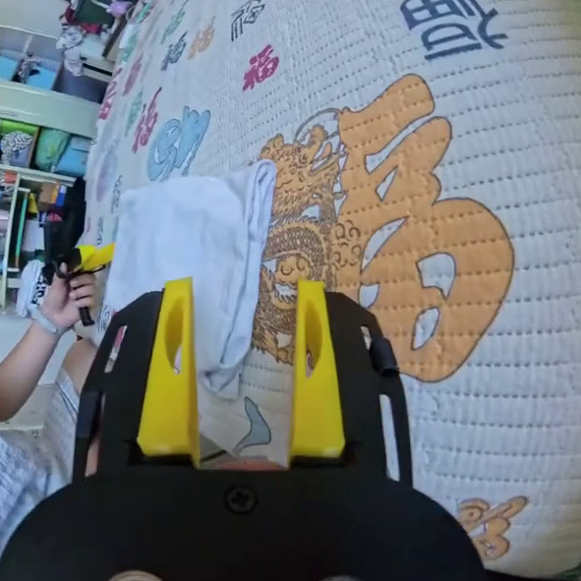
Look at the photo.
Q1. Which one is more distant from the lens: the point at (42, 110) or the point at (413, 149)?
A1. point at (42, 110)

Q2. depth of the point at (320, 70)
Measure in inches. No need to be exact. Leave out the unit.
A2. 7

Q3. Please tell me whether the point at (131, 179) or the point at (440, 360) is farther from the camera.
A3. point at (131, 179)

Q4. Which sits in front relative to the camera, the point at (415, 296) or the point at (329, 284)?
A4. point at (415, 296)

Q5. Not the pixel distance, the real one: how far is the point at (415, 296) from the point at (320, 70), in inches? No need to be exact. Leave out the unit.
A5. 7

